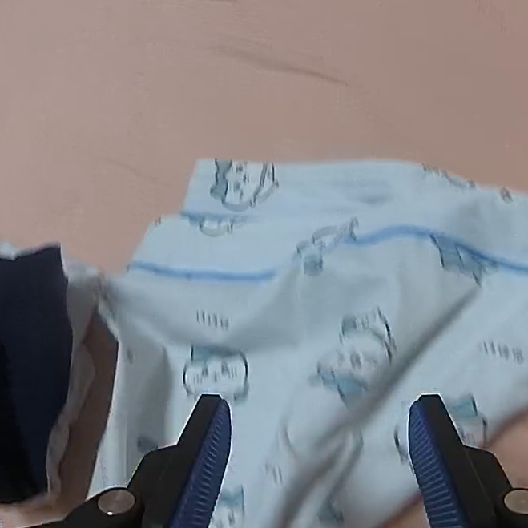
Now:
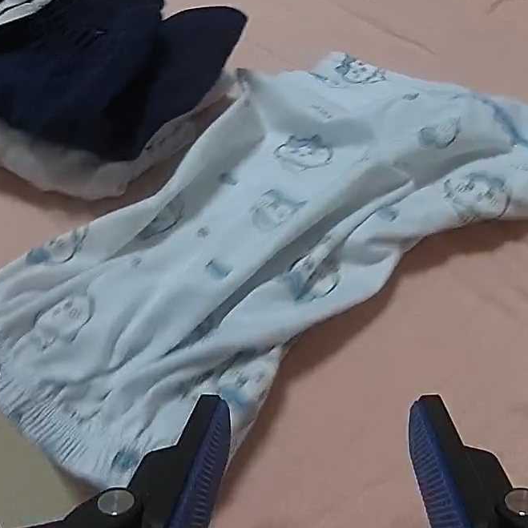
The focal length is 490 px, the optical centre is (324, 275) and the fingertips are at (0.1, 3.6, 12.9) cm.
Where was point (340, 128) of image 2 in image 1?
[243, 336]
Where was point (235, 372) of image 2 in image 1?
out of view
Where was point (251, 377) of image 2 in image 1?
out of view
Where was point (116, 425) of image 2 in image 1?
out of view
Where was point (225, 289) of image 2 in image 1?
out of view
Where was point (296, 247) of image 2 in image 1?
out of view
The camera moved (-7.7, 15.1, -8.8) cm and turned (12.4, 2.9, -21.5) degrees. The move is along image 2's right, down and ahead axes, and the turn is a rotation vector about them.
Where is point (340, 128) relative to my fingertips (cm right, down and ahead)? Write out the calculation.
Match in image 1: (243, 336)
Lens distortion: small
Without the rotation = (243, 336) rotated by (-12.4, -2.9, 21.5) degrees = (175, 406)
Shift in y = 406 - 128 = 278 px
Pixels from centre = 406 - 275 = 131 px
Depth = (focal length * move down - pixels from centre * move ahead) / shift = (490 * 15.1 - 131 * (-8.8)) / 278 = (7399 - (-1152.8)) / 278 = 8551.8 / 278 = 30.8 cm
Right of the camera ~ 1.0 cm
Down from the camera ~ -9.5 cm
From the fingertips = (right, down, depth) - fingertips = (1.0, -9.5, 30.8) - (0.1, 3.6, 12.9) = (0.9, -13.1, 17.9) cm
Between the fingers? no
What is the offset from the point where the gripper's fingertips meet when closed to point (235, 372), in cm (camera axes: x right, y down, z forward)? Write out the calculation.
Match in image 1: out of view, so can't triangulate
Estimated depth ~ 18.9 cm
Right of the camera ~ -3.6 cm
Down from the camera ~ 3.9 cm
From the fingertips = (right, down, depth) - fingertips = (-3.6, 3.9, 18.9) - (0.1, 3.6, 12.9) = (-3.7, 0.3, 6.0) cm
Between the fingers? no
